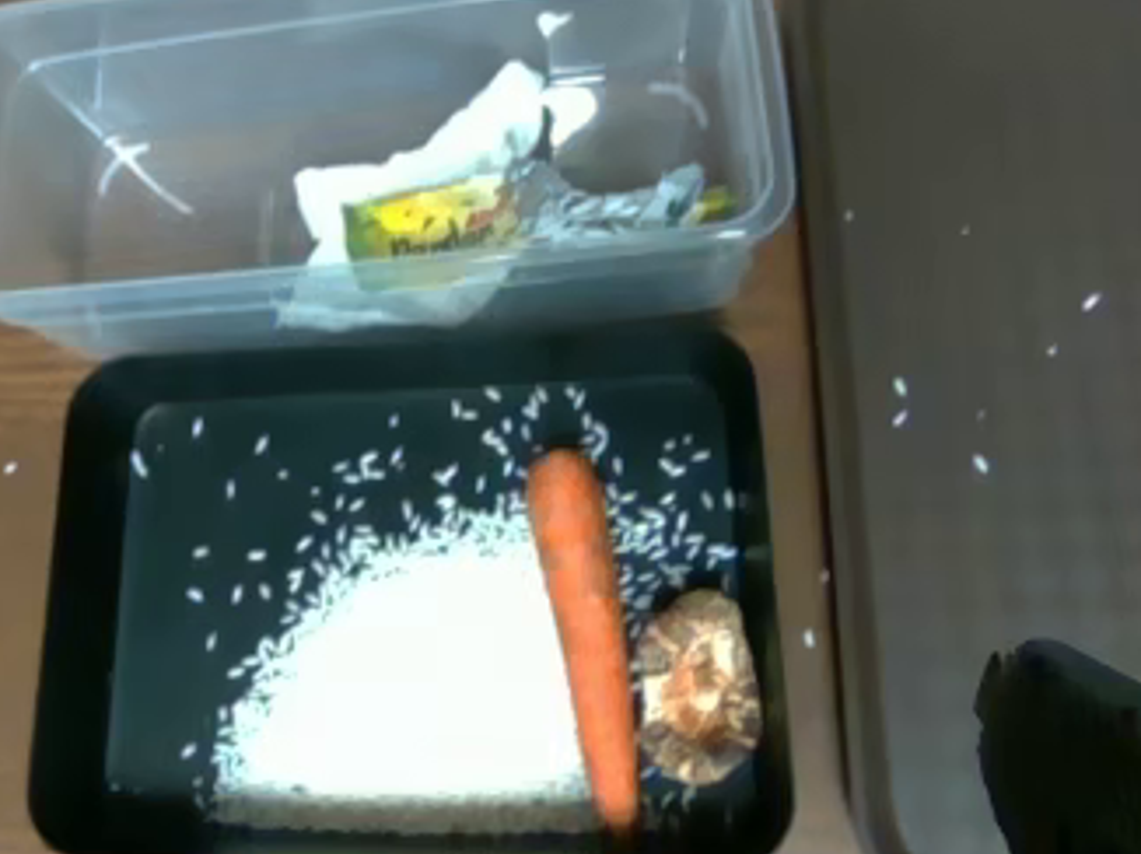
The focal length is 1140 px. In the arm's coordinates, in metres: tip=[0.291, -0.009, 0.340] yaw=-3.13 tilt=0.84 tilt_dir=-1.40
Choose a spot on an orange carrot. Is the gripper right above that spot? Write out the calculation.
Orange carrot: pixel (565, 484)
Going straight down, the gripper lands at: (601, 736)
Gap right in the image ≈ -0.010 m
Gap up in the image ≈ 0.087 m
Image right, in the arm's axes = (cos(yaw), sin(yaw)) = (cos(-3.13), sin(-3.13)) = (-1.000, -0.012)
Image up, in the arm's axes = (-sin(yaw), cos(yaw)) = (0.012, -1.000)
Move = gap right × image right + gap up × image up = -0.010 × (-1.000, -0.012) + 0.087 × (0.012, -1.000) = (0.011, -0.087) m
New position = tip + move = (0.291, -0.009) + (0.011, -0.087) = (0.302, -0.096) m
Distance to move = √(0.011² + (-0.087)²) = 0.088 m
Lined up (within 0.02 m)? 0.088 ≥ 0.02, so no
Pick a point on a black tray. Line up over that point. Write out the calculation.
Black tray: pixel (138, 687)
Going straight down, the gripper lands at: (601, 736)
Gap right in the image ≈ -0.183 m
Gap up in the image ≈ 0.016 m
Image right, in the arm's axes = (cos(yaw), sin(yaw)) = (cos(-3.13), sin(-3.13)) = (-1.000, -0.012)
Image up, in the arm's axes = (-sin(yaw), cos(yaw)) = (0.012, -1.000)
Move = gap right × image right + gap up × image up = -0.183 × (-1.000, -0.012) + 0.016 × (0.012, -1.000) = (0.183, -0.014) m
New position = tip + move = (0.291, -0.009) + (0.183, -0.014) = (0.474, -0.023) m
Distance to move = √(0.183² + (-0.014)²) = 0.184 m
Lined up to begin with (within 0.02 m)? 0.184 ≥ 0.02, so no
